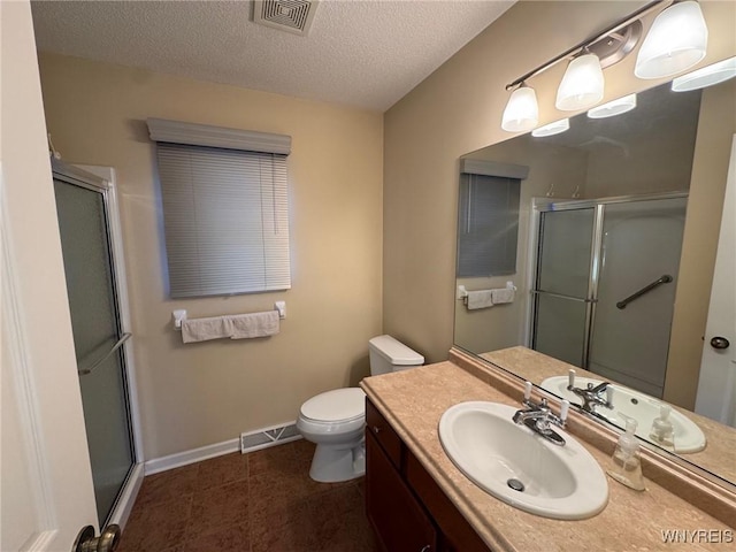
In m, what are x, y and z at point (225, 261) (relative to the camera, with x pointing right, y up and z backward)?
(-0.88, 0.09, -1.84)

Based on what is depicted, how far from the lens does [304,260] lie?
2.05m

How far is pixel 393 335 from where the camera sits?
2184 mm

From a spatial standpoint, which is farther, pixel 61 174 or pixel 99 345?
pixel 99 345

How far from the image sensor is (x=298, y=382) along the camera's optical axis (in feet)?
7.09

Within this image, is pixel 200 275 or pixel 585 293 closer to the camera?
pixel 585 293

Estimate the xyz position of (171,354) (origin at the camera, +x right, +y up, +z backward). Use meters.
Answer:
(-1.20, -0.48, -1.82)

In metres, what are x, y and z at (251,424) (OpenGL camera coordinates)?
(-0.81, -1.03, -2.06)

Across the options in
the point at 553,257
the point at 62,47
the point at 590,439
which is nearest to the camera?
the point at 590,439

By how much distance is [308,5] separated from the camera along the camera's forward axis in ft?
3.85

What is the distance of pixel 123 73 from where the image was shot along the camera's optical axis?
5.16 feet

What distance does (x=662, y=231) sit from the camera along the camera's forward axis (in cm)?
84

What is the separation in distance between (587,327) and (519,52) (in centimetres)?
108

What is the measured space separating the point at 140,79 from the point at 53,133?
1.66 feet

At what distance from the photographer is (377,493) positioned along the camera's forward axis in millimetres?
1247

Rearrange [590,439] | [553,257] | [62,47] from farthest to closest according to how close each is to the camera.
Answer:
1. [62,47]
2. [553,257]
3. [590,439]

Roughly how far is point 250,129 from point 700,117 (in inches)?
77.6

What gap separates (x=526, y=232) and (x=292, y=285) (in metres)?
1.44

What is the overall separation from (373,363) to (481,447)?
1096 millimetres

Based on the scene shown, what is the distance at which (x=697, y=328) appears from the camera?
790mm

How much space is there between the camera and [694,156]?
0.77 meters

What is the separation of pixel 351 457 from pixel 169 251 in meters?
1.65

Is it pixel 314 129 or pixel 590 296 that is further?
pixel 314 129
